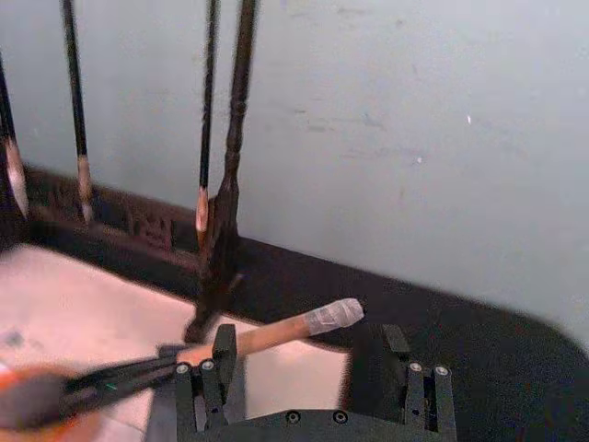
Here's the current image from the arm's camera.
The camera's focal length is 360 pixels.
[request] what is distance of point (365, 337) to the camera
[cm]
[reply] roughly 36.2 centimeters
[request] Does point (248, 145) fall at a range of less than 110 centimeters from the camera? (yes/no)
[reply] yes
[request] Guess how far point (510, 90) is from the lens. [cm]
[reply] roughly 35.5 centimeters
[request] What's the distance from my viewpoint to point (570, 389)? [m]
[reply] roughly 0.334 meters
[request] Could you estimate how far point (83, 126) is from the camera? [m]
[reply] roughly 0.309 meters
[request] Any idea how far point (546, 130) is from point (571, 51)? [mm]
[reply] roughly 71 millimeters
